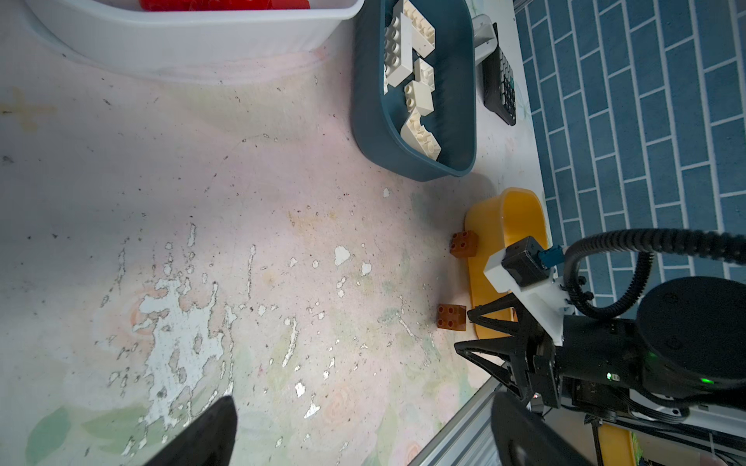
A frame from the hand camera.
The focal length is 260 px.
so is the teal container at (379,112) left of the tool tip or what no
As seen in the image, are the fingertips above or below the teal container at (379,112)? below
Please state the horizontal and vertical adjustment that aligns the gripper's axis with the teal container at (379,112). right 18 millimeters, up 88 millimeters
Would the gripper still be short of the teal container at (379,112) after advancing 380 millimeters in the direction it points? no
